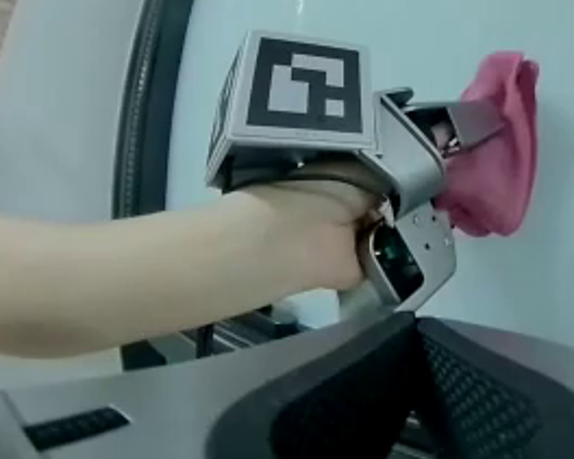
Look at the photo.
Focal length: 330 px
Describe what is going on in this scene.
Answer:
A person's arm reaches in from the left, with the hand at a silver hand-held gripper that has a boxy marker mount on it. The gripper is holding a pink cloth against a smooth, pale blue-green surface. Dark, textured gripper fingers show at the bottom of the view.
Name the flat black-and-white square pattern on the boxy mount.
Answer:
A fiducial marker
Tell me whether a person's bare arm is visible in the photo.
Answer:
Yes, a bare arm reaches in from the left.
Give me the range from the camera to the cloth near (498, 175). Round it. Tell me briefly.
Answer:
Estimated at 8 inches.
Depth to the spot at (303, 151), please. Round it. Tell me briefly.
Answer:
Maybe 6 inches.
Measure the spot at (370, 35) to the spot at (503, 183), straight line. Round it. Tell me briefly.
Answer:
Looks like 10 inches.
